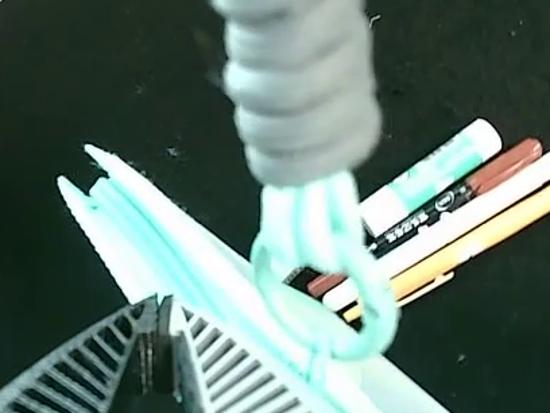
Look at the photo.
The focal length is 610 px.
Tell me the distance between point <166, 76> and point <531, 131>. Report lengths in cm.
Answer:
21.1 cm
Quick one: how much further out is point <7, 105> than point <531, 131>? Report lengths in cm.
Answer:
5.9 cm
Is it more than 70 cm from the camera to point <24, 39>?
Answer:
No
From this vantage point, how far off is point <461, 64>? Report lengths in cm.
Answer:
35.6 cm
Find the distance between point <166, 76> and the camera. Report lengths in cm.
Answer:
37.8 cm
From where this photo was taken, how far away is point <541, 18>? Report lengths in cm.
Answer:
35.3 cm
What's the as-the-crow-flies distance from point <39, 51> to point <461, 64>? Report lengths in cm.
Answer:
26.8 cm
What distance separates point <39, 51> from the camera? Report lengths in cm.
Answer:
40.4 cm
